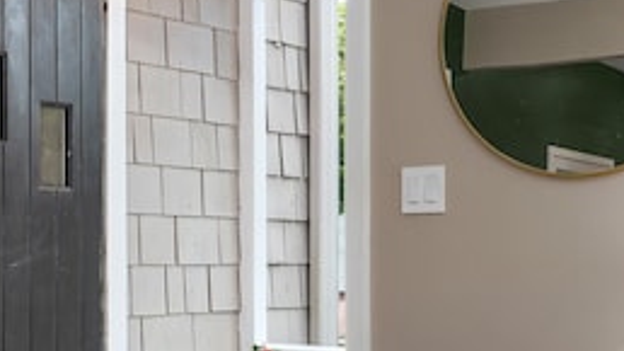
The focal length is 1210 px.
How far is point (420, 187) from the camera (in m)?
3.13
